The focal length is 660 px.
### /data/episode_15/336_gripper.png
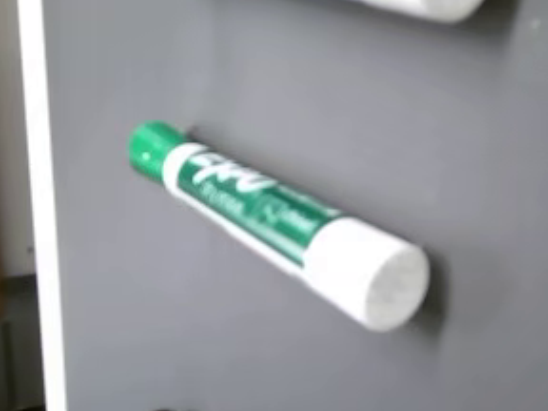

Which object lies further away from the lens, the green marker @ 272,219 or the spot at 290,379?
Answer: the spot at 290,379
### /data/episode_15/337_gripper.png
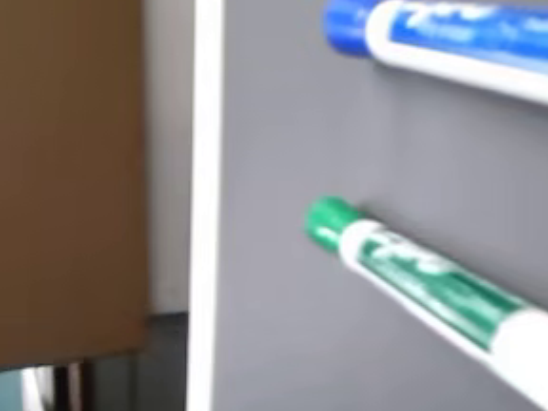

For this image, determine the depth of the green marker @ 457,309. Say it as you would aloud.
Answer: fifteen centimetres
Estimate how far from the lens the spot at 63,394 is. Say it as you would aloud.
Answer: two hundred sixty-seven centimetres
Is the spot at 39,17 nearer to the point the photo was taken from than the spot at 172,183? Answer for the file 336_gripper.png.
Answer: nope
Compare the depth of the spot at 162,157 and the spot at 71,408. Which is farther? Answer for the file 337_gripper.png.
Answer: the spot at 71,408
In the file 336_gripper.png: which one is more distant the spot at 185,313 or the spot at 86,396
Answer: the spot at 86,396
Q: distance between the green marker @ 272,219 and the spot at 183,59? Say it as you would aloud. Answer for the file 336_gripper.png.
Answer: eight centimetres
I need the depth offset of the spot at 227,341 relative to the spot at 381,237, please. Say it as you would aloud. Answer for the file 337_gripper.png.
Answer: eighteen centimetres
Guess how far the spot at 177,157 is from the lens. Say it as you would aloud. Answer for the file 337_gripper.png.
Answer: sixty-eight centimetres
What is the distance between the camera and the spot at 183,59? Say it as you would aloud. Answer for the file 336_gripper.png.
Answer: twenty-one centimetres
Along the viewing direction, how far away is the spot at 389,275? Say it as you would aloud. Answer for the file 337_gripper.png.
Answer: seventeen centimetres
